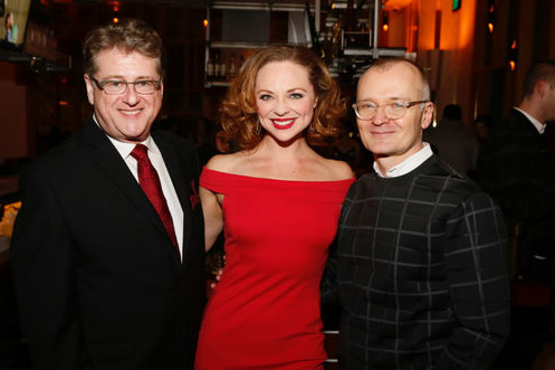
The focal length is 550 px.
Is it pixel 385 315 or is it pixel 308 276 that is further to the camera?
pixel 308 276

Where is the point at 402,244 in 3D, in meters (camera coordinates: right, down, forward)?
(0.35, 0.16, 1.52)

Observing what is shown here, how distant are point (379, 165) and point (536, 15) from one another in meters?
6.81

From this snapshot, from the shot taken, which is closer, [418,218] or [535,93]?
[418,218]

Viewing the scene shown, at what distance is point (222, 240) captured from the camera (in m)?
2.48

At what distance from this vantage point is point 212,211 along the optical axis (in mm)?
2131

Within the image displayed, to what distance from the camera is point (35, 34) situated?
5.60 m

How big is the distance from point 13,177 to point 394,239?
4.90 meters

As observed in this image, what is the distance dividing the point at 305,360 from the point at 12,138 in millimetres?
9563

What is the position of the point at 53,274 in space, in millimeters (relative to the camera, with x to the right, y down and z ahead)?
(-607, 242, 1494)

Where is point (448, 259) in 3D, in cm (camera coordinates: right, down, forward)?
(46, 20, 146)

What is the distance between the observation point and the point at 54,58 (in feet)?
20.0

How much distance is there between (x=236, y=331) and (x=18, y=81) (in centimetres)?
936

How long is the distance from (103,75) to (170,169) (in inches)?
15.7

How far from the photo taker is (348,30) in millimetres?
3803

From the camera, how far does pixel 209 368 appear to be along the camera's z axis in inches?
75.9

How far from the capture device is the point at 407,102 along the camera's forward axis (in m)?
1.57

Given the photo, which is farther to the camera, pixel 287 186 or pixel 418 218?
pixel 287 186

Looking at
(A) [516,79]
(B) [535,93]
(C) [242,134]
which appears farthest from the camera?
(A) [516,79]

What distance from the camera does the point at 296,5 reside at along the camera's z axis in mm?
6145

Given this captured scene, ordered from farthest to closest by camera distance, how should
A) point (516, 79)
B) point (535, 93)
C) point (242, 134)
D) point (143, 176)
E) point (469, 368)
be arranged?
point (516, 79)
point (535, 93)
point (242, 134)
point (143, 176)
point (469, 368)

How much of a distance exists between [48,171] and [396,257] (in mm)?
991

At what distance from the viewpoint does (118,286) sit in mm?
1623
